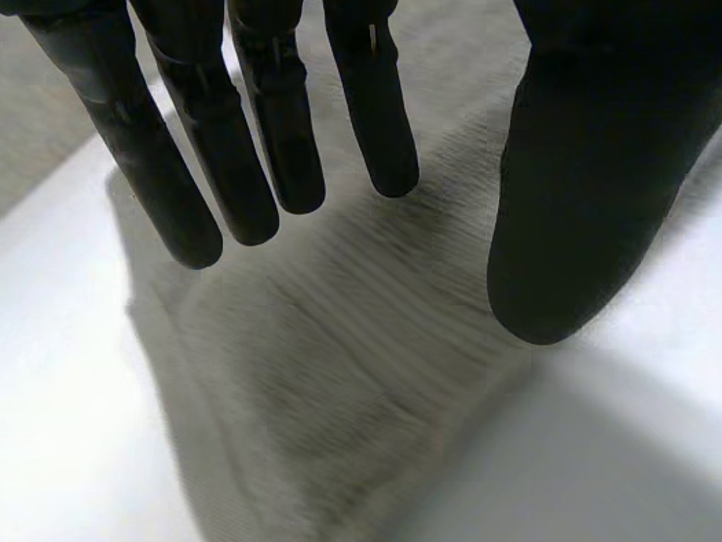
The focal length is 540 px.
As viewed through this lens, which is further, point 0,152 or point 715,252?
point 0,152

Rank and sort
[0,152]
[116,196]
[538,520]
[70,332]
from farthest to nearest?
[0,152] → [116,196] → [70,332] → [538,520]

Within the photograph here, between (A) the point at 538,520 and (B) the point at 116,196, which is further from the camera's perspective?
(B) the point at 116,196

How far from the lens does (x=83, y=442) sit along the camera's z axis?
243mm

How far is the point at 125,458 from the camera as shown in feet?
0.721

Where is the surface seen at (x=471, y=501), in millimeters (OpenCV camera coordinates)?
(28, 59, 135)

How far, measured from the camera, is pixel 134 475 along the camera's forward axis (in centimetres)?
21.2

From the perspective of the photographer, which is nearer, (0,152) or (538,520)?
(538,520)

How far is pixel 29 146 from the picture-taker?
0.622 m

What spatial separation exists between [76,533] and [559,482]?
0.189 meters

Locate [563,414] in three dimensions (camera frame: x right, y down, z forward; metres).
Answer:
(0.052, 0.037, 0.137)

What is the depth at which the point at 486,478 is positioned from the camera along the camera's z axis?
0.447 feet

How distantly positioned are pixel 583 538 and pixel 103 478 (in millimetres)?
189

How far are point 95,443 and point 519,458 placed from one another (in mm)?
192

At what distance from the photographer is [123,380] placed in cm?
25.5

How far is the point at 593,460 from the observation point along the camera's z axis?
12.7 centimetres

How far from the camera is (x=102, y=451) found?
23.1cm

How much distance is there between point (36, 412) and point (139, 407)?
92 millimetres

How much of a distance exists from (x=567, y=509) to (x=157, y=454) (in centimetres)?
15.7

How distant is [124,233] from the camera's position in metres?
0.368

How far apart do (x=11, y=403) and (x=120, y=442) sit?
4.91 inches

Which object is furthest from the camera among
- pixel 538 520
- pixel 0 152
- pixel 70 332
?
pixel 0 152

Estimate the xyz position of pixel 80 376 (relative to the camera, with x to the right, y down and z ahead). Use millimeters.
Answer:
(-148, 56, 281)
